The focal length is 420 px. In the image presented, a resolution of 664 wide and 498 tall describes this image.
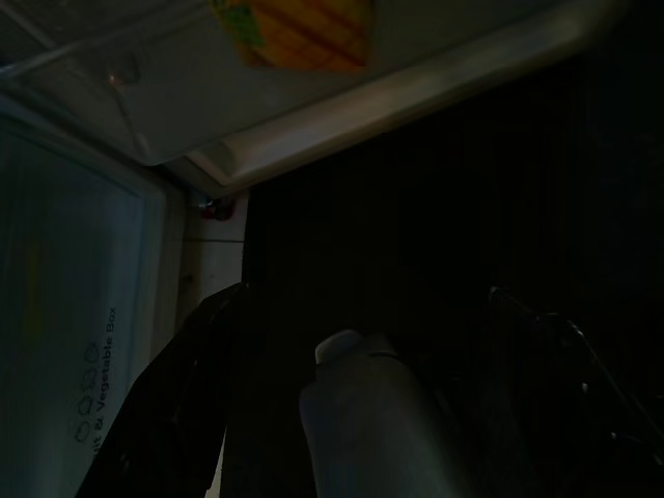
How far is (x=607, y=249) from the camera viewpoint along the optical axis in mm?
359

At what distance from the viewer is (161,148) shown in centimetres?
30.3

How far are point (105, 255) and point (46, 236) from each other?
0.188 ft

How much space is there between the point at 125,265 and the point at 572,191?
1.323ft

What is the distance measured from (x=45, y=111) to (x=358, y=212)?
10.17 inches

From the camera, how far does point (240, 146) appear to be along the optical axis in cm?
40.6

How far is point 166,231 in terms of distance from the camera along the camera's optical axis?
390mm

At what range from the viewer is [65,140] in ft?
0.943

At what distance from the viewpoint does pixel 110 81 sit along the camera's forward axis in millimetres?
241

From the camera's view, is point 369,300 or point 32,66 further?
point 369,300

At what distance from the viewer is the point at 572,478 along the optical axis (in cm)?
7.3

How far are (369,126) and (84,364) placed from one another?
32.4 cm

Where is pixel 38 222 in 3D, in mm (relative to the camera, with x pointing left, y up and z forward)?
(218, 19, 308)

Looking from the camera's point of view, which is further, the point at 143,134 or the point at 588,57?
the point at 588,57

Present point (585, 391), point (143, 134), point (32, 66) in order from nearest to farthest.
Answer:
point (585, 391) < point (32, 66) < point (143, 134)

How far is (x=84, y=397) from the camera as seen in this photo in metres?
0.349

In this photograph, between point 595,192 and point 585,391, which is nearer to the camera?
point 585,391

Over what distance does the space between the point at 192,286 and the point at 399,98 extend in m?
0.269

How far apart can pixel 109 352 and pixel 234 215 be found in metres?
0.170

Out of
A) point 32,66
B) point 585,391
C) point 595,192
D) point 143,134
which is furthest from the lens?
point 595,192

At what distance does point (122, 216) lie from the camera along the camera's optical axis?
0.382m

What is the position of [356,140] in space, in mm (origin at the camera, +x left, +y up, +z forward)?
(-19, 102, 405)

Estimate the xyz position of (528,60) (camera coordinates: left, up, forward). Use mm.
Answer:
(-172, 168, 379)
